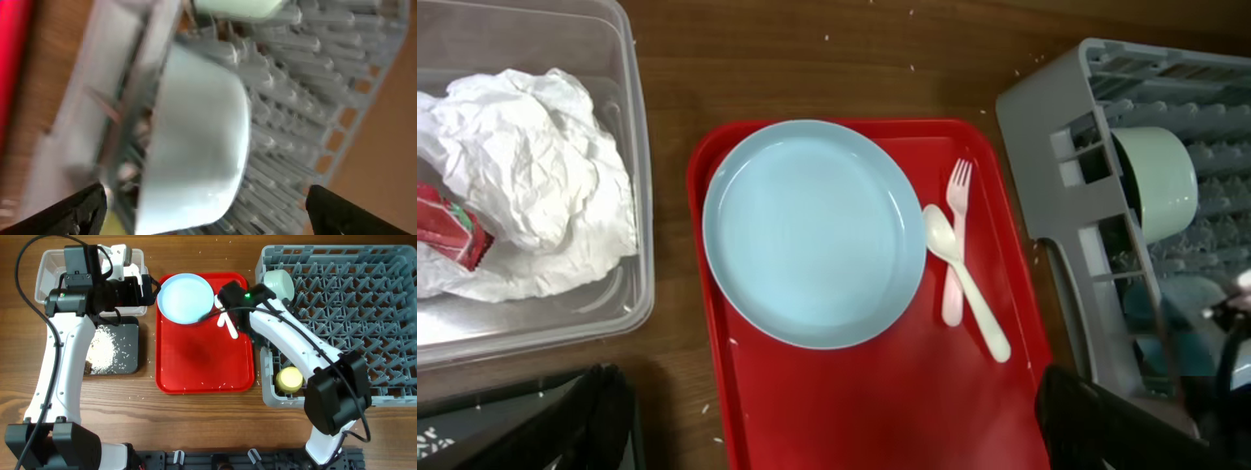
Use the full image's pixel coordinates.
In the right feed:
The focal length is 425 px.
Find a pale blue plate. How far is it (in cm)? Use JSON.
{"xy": [811, 233], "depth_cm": 35.0}
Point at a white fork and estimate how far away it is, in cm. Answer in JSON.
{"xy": [961, 183], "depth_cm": 41.1}
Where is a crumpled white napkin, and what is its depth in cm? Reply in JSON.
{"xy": [534, 156], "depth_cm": 26.8}
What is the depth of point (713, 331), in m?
0.299
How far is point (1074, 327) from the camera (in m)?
0.418
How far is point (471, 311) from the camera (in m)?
0.257
